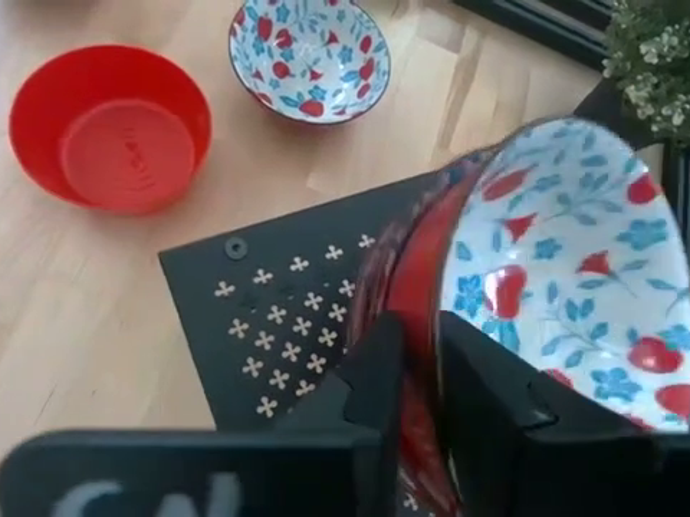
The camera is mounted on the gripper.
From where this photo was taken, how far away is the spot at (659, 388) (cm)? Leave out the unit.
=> 15.4
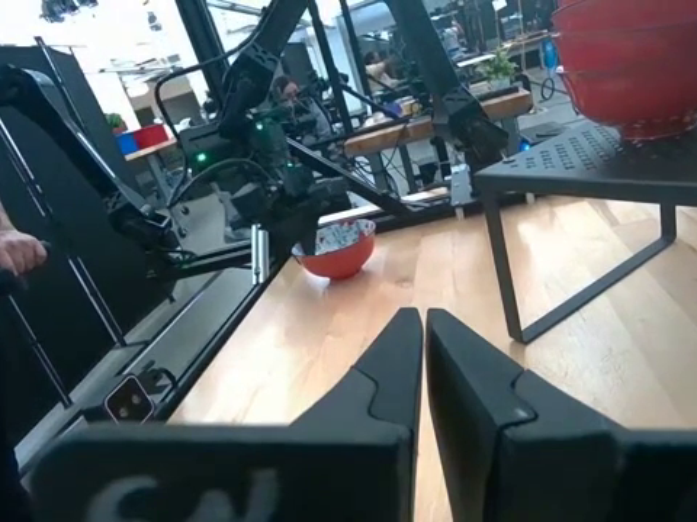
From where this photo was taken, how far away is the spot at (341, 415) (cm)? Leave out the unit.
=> 6.1
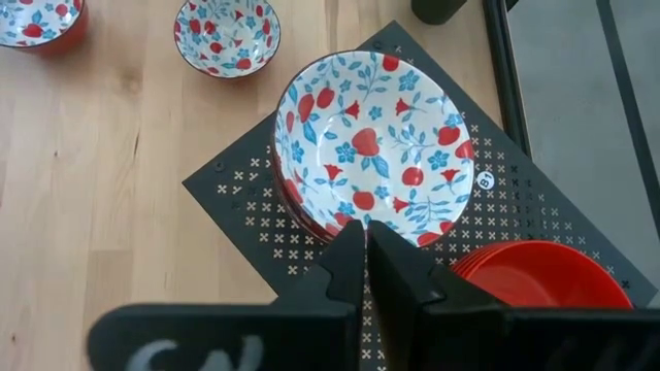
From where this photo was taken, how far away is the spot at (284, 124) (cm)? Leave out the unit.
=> 20.1
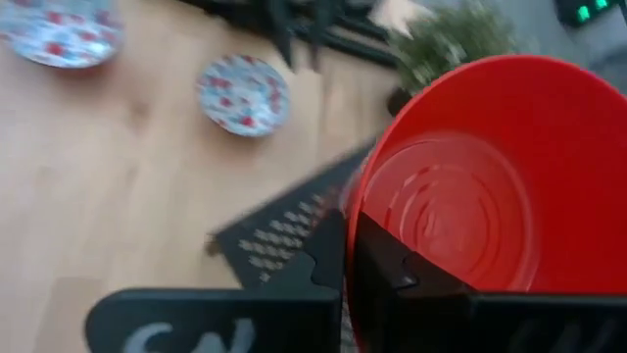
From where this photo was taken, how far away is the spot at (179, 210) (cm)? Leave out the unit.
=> 40.7
